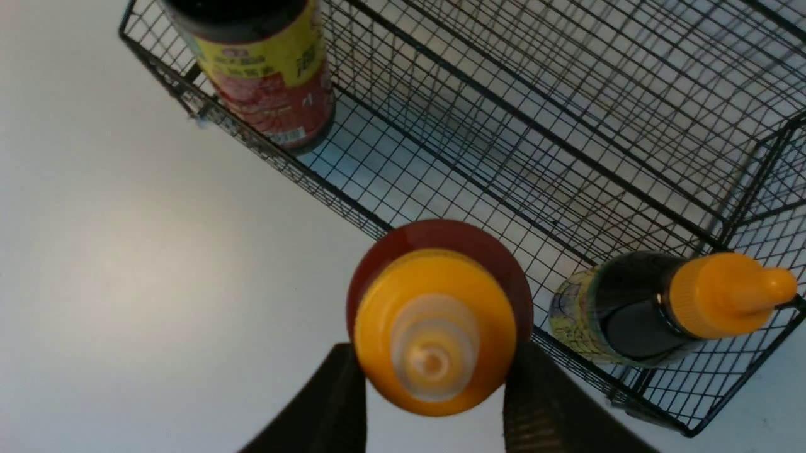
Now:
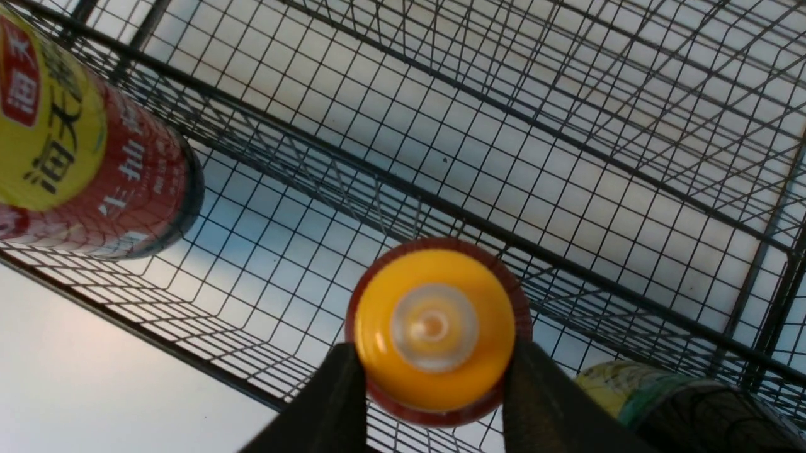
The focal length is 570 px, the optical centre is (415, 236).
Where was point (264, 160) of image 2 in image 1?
[373, 106]
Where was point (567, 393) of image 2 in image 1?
on the gripper
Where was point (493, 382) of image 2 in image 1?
on the gripper
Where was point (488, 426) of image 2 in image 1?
hidden
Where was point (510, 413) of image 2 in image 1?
on the gripper
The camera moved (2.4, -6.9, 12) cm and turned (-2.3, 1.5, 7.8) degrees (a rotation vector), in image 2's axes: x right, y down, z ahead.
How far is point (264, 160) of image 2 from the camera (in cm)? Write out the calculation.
In image 1: (373, 106)
Lens distortion: small
Corrected for the turn = (373, 106) rotated by (2.3, -1.5, -7.8) degrees = (338, 89)
Shift in x = 338 - 264 = 74 px
Pixels from centre = 338 - 415 = -77 px
Depth = (focal length * move right - pixels from centre * move ahead) / shift = (570 * 2.4 - (-77) * 12) / 74 = (1368 - (-924)) / 74 = 2292 / 74 = 31.0 cm
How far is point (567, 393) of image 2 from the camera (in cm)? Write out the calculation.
In image 1: it moves with the camera, so can't triangulate
Depth by eye ≈ 9.1 cm
